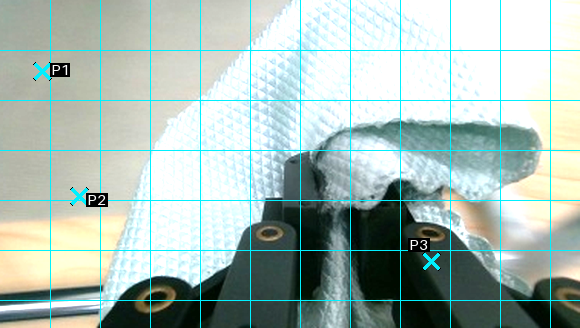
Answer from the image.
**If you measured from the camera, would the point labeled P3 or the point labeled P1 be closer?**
The point labeled P3 is nearer the lens.

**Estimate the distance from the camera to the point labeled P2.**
I'd estimate 12.0 cm.

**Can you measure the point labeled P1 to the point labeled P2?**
~7.6 cm

